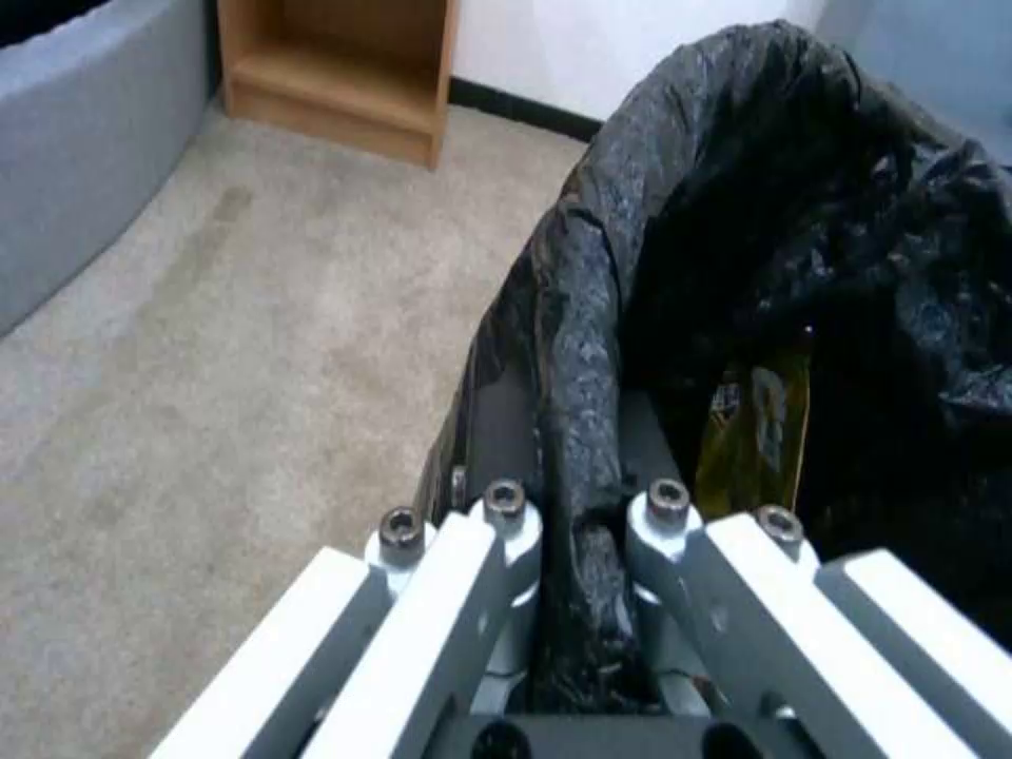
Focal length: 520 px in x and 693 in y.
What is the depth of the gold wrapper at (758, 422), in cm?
20.7
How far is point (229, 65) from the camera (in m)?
0.916
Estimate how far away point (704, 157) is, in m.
0.142
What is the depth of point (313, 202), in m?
0.849
